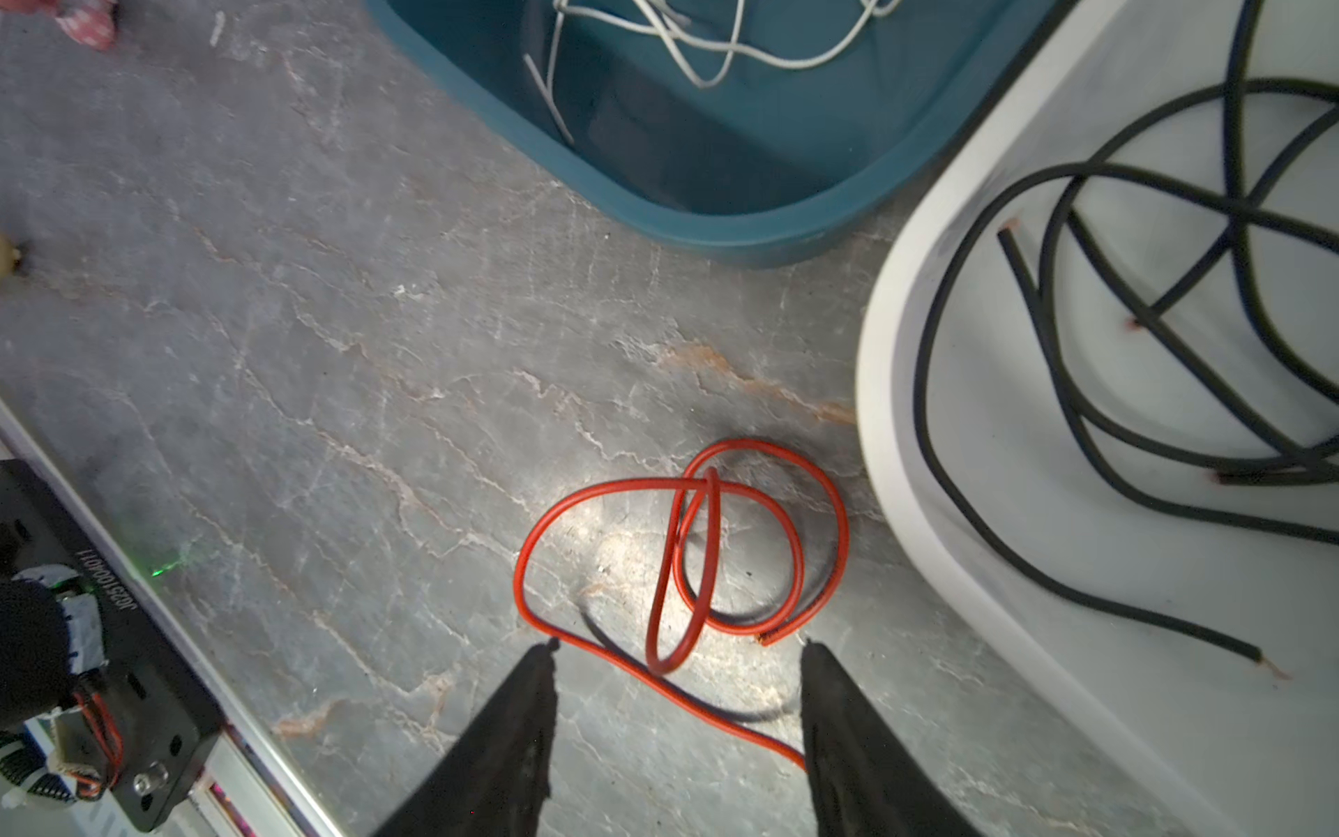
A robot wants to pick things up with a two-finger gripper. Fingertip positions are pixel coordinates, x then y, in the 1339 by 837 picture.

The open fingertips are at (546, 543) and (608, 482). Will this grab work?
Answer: No

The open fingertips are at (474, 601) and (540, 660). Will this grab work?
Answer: No

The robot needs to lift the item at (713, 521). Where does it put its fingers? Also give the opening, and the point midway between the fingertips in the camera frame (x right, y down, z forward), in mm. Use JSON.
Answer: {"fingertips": [[534, 493], [613, 540]], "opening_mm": 34, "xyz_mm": [-37, 38, 167]}

